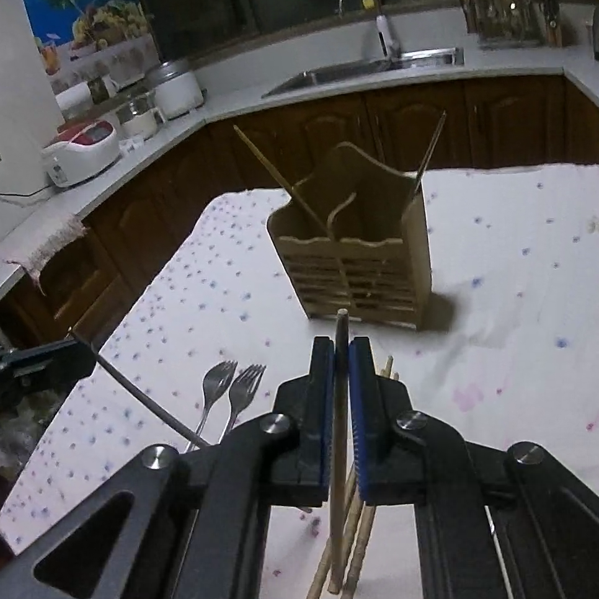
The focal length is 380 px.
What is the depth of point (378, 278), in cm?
33.7
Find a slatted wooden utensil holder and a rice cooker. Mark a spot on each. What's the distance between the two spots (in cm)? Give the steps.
Slatted wooden utensil holder: at (350, 236), depth: about 34.6 cm
Rice cooker: at (81, 149), depth: about 107.9 cm
Offset across the image: about 95.1 cm
Depth offset = 107.9 - 34.6 = 73.3 cm
Total distance = sqrt(offset across the image^2 + depth offset^2) = sqrt(95.1^2 + 73.3^2) = 120.1 cm
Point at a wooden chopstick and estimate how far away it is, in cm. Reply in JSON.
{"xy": [322, 567], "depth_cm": 19.7}
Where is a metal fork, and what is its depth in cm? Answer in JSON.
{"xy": [219, 376], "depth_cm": 36.8}
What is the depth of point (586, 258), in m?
0.358
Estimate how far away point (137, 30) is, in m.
1.701
